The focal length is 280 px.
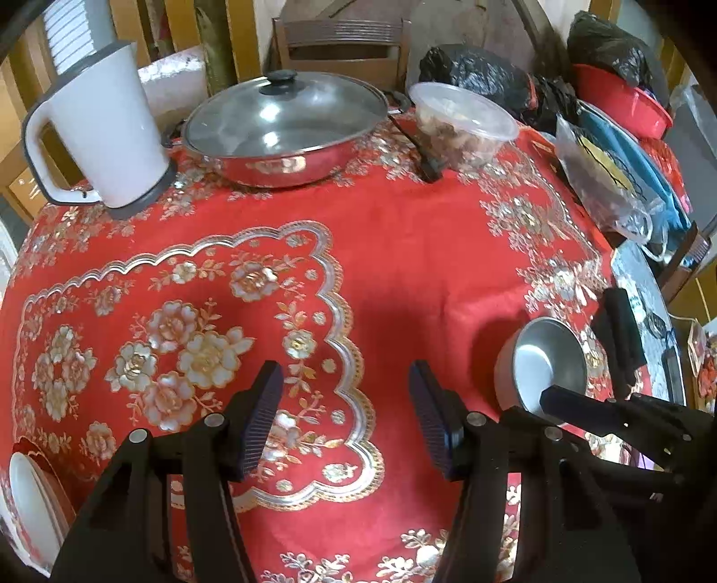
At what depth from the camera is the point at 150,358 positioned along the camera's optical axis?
22.1 cm

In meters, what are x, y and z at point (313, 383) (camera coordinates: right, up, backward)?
(-0.027, -0.075, -0.224)

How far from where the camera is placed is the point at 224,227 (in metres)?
0.295

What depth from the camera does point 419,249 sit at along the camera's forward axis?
0.951 ft

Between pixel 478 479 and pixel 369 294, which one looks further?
pixel 369 294

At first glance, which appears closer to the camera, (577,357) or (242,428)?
(242,428)

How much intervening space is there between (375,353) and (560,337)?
18.9 cm

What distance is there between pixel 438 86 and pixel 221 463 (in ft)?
1.634

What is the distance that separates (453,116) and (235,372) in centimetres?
38.6

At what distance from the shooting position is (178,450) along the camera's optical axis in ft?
0.211

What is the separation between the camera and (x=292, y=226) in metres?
0.297

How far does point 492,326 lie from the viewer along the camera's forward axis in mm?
252

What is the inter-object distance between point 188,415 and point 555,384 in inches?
14.02

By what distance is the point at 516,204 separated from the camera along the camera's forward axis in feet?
1.111

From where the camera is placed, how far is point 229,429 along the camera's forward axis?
0.075 meters

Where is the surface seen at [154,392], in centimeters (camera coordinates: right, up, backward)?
(-18.3, -9.4, -20.7)

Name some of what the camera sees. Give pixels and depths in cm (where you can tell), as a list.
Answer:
- round table [426,251]: 28.9 cm
- white electric kettle [103,130]
- white plate [32,507]
- lidded steel pan [287,130]: 36.6 cm

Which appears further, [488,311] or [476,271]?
[476,271]
